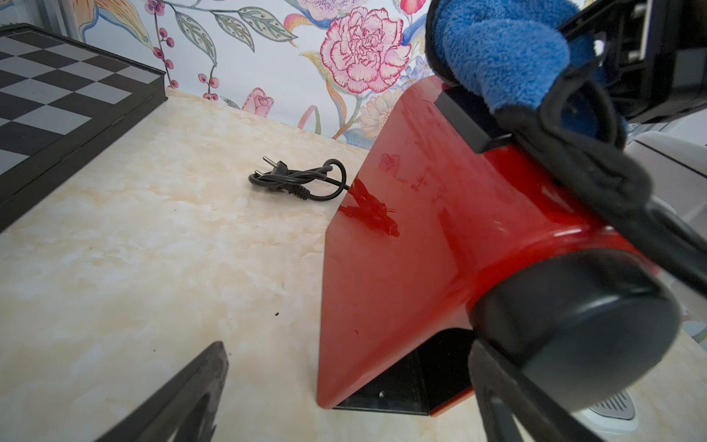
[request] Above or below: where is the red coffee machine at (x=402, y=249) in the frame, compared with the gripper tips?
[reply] above
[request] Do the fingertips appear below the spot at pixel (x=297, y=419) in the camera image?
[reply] no
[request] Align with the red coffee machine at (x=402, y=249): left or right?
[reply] right
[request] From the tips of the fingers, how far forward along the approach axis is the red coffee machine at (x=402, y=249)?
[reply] 2.2 inches
